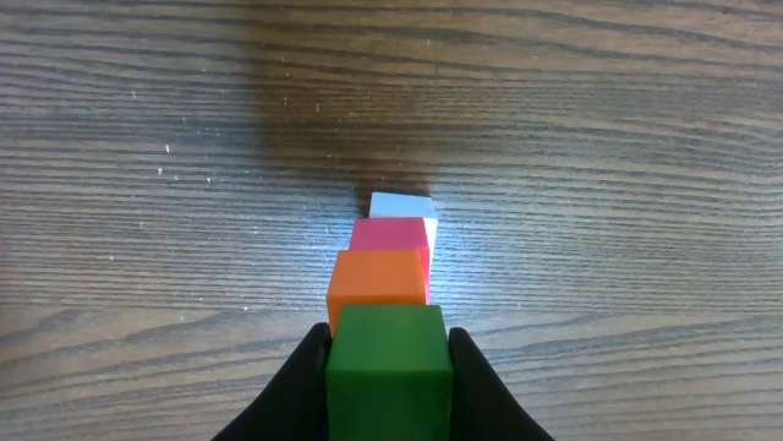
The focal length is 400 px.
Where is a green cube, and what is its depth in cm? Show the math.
Position in the image: (389, 373)
Opposite edges: (326, 373), (452, 373)
Span in the image = 452 - 326 = 126 px
True span ≈ 2.4 cm
Depth = focal length × true span / span in the image = 400 × 2.4 / 126 = 7.6 cm
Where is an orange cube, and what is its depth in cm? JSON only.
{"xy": [376, 276], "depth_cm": 10.5}
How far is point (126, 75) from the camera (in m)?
0.154
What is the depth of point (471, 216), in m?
0.177
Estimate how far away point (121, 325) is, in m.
0.196
